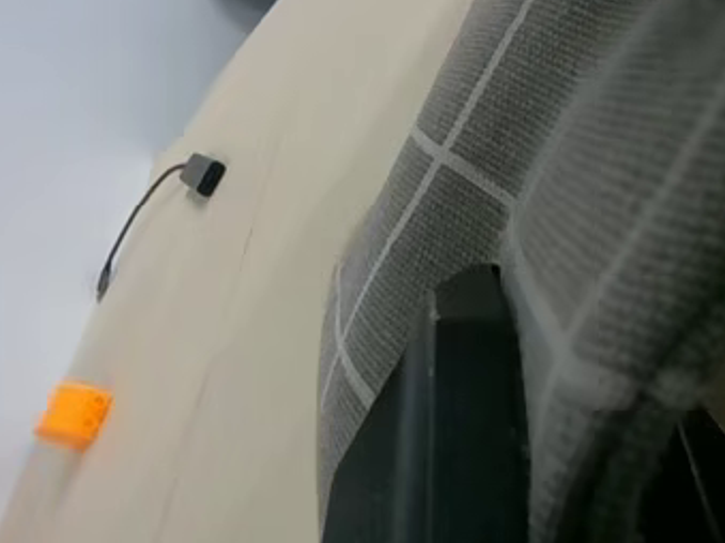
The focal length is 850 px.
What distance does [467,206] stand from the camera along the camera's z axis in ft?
0.367

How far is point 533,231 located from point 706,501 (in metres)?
0.026

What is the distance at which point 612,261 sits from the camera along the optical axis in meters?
0.058

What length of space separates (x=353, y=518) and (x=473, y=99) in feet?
0.227

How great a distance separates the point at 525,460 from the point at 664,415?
0.010 metres

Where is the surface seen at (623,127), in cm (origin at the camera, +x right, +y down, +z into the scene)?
(2.1, -1.2, 6.6)

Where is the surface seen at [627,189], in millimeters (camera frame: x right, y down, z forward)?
(20, -6, 61)

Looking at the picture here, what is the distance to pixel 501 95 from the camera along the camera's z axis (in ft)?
0.367

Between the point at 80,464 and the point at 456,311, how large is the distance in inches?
20.77

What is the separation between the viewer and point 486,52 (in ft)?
0.383

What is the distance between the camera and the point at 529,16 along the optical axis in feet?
0.370

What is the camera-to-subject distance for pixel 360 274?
0.127 metres

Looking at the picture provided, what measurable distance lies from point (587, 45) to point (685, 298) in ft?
0.180

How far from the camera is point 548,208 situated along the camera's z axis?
0.235 feet

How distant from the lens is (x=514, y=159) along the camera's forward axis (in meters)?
0.108

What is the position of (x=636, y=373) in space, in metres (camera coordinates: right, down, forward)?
(0.019, 0.007, 0.057)

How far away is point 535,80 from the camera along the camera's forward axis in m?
0.108
